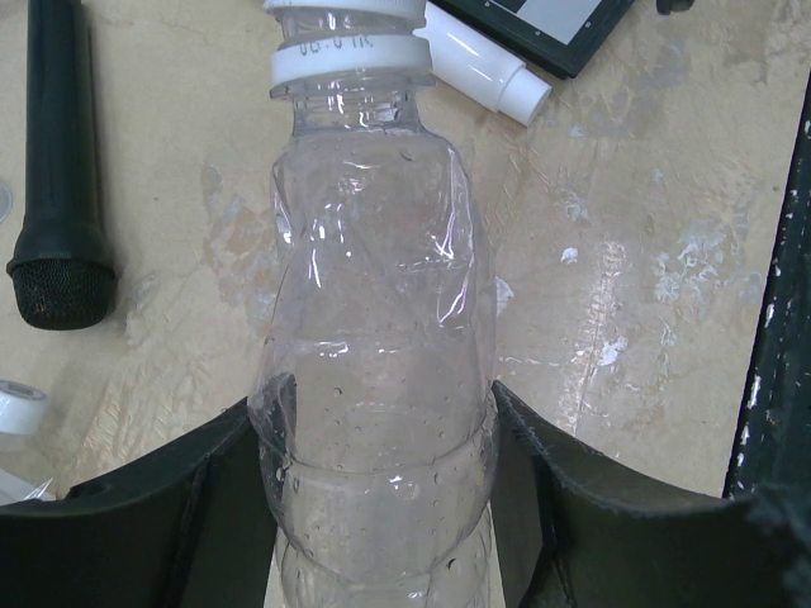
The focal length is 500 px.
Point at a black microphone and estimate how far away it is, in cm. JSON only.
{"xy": [60, 269], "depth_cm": 25.8}
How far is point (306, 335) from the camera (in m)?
0.08
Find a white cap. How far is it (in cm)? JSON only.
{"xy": [23, 404], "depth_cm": 24.2}
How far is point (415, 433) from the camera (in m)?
0.09
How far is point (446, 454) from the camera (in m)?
0.09
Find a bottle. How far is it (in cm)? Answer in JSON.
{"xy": [373, 411], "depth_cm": 8.5}
